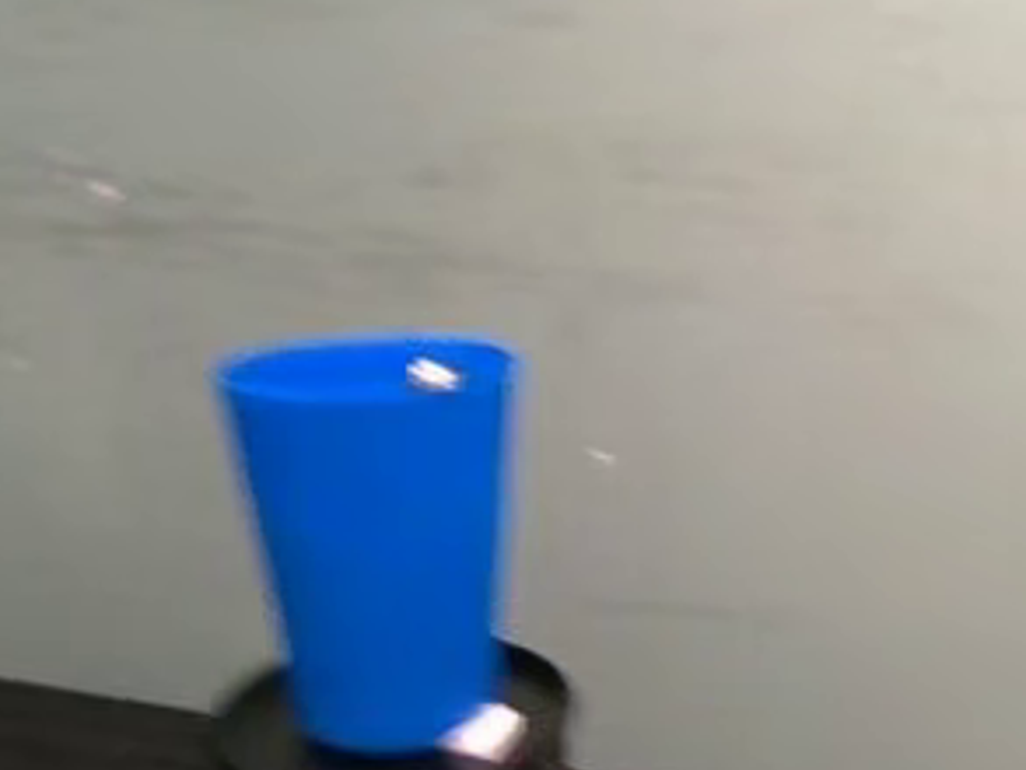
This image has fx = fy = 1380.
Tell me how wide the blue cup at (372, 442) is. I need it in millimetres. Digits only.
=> 48
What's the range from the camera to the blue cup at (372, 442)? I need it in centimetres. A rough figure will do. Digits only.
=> 27
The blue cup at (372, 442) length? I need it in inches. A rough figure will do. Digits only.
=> 4
